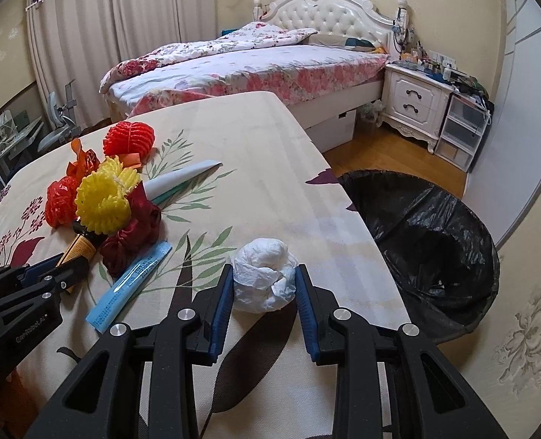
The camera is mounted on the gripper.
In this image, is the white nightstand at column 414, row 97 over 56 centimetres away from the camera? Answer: yes
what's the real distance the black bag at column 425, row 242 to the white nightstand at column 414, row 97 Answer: 155.5 centimetres
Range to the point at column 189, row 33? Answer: 212.4 centimetres
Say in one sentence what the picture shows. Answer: The picture shows a black gripper reaching toward a crumpled white ball on a patterned table in a bedroom.
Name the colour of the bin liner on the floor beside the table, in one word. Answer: Black
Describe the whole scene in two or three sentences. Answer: A table with a leaf-patterned cover holds a crumpled white ball near a black gripper, with a cluster of colourful textured balls and a few other items on the left. A black bin lined with a bag stands on the floor to the right of the table. Behind them are a bed with floral bedding and a white nightstand.
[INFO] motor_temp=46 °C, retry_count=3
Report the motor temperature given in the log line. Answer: The motor temperature is 46 °C.
